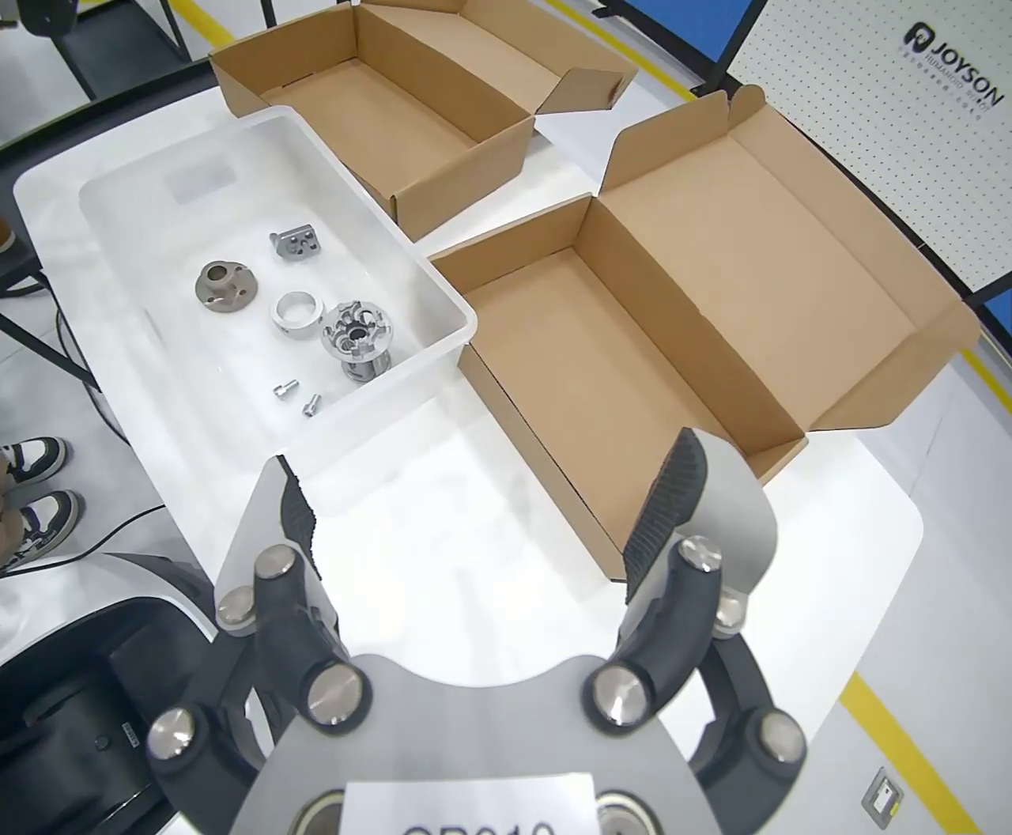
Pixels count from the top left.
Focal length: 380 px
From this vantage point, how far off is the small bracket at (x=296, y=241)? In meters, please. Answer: It's 0.38 meters away.
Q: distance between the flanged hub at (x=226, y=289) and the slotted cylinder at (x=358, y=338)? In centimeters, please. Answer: Straight line: 16 centimeters.
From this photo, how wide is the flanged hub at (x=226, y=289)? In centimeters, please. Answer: It measures about 6 centimeters.
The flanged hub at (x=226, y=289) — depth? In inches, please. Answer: It's 14 inches away.
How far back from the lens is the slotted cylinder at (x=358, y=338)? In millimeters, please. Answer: Its depth is about 312 millimeters.
